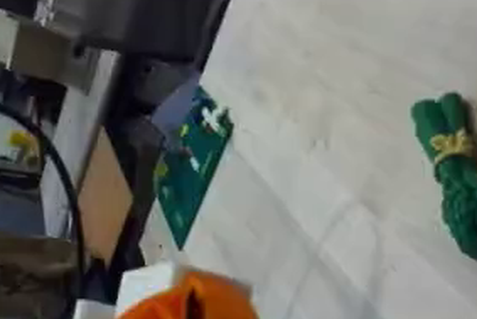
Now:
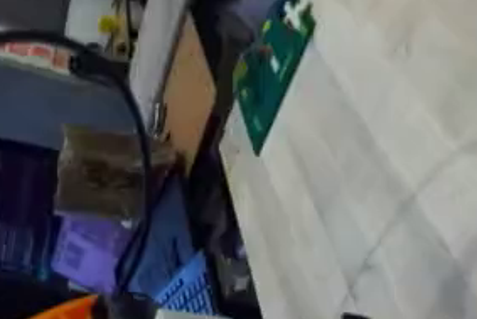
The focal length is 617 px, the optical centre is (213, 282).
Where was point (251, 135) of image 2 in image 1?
[174, 231]
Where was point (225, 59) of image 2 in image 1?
[140, 165]
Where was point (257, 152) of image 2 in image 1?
[179, 247]
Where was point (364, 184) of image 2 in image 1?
[294, 268]
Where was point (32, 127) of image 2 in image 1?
out of view
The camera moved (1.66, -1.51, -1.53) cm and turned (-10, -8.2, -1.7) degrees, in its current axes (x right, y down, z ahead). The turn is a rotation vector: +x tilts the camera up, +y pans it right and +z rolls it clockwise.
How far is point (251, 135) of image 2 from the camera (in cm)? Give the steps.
Same point in image 1: (174, 231)
Lens distortion: small
With the camera's turn undone = (174, 231) rotated by (10, 8.2, 1.7) degrees = (266, 120)
Shift in x = 266 - 251 = 15 px
Pixels from centre = 266 - 213 = 53 px
Depth = (focal length × move right - pixels from centre × move ahead) / shift = (617 × 1.66 - 53 × (-1.53)) / 15 = (1024.22 - (-81.09)) / 15 = 1105.31 / 15 = 73.7 cm
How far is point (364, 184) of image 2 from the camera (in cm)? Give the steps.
Same point in image 1: (294, 268)
Lens distortion: small
With the camera's turn undone = (294, 268) rotated by (10, 8.2, 1.7) degrees = (391, 160)
Shift in x = 391 - 364 = 27 px
Pixels from centre = 391 - 213 = 178 px
Depth = (focal length × move right - pixels from centre × move ahead) / shift = (617 × 1.66 - 178 × (-1.53)) / 27 = (1024.22 - (-272.34)) / 27 = 1296.56 / 27 = 48.0 cm
